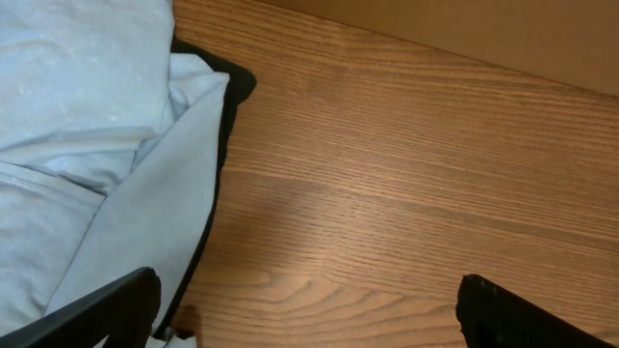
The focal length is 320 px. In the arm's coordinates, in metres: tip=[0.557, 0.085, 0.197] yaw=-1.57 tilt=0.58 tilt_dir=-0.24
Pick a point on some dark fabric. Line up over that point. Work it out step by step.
Dark fabric: pixel (242, 83)
Spot straight below the gripper: (276, 233)
Offset right in the picture ≈ -0.035 m
Offset up in the picture ≈ 0.138 m
Picture right, in the arm's axes = (cos(yaw), sin(yaw)) = (cos(-1.57), sin(-1.57)) = (0.001, -1.000)
Picture up, in the arm's axes = (-sin(yaw), cos(yaw)) = (1.000, 0.001)
Move = offset right * picture right + offset up * picture up = -0.035 * (0.001, -1.000) + 0.138 * (1.000, 0.001) = (0.138, 0.035) m
New position = tip + move = (0.557, 0.085) + (0.138, 0.035) = (0.695, 0.120) m
Length of the move = sqrt(0.138^2 + 0.035^2) = 0.142 m
Already lined up (within 0.02 m)? 0.142 >= 0.02, so no
